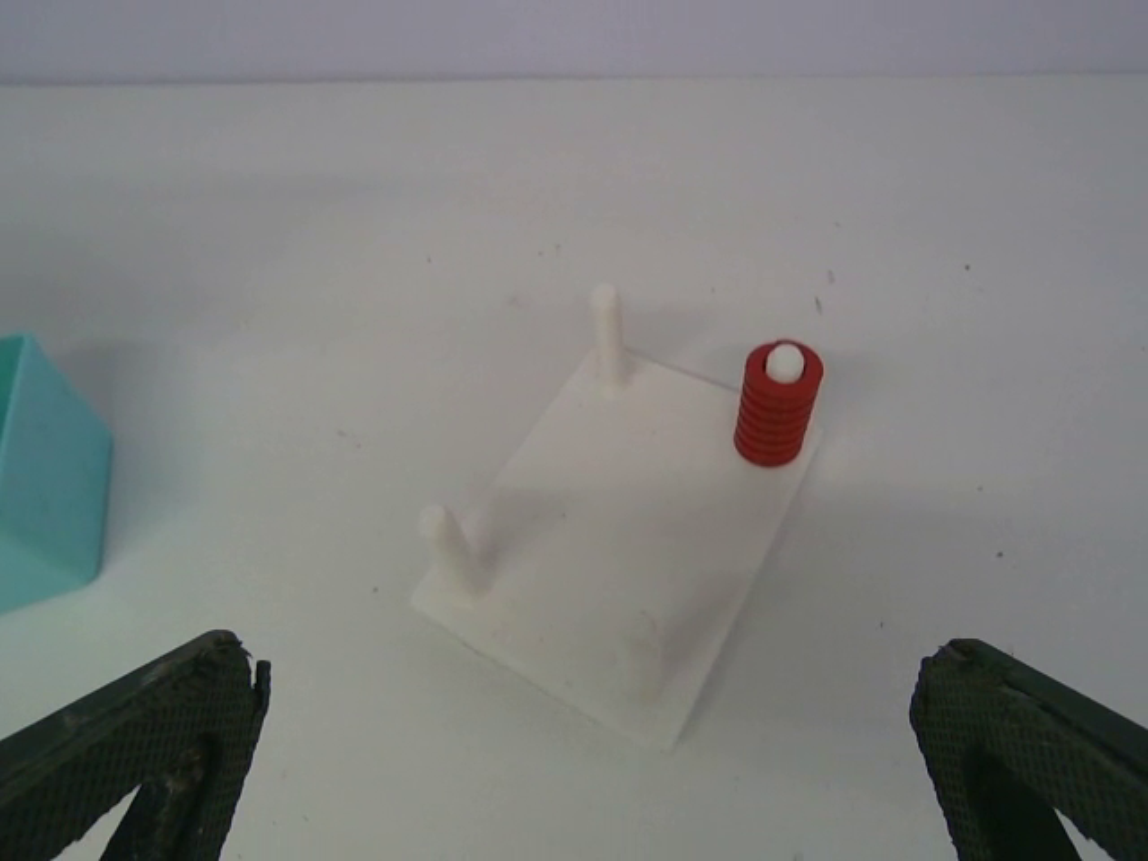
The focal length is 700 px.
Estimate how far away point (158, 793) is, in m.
0.081
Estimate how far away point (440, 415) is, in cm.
36.4
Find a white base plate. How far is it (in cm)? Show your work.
Position in the image: (623, 533)
Opposite edges: (498, 476), (746, 594)
Size in pixels = sqrt((746 - 498)**2 + (594 - 476)**2) = 275 px
Physical size ~ 12.3 cm
Distance = focal length * physical size / size in pixels = 700 * 12.3 / 275 = 31.3 cm
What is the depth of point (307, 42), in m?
0.521
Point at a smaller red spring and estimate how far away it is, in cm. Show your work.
Position in the image: (775, 411)
Opposite edges: (742, 397), (811, 409)
Size in pixels = sqrt((811 - 742)**2 + (409 - 397)**2) = 70 px
Physical size ~ 2.8 cm
Distance = focal length * physical size / size in pixels = 700 * 2.8 / 70 = 28.0 cm
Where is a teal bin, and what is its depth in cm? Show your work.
Position in the image: (54, 440)
Opposite edges: (55, 368), (55, 592)
Size in pixels = 592 - 368 = 224 px
Physical size ~ 10.7 cm
Distance = focal length * physical size / size in pixels = 700 * 10.7 / 224 = 33.4 cm
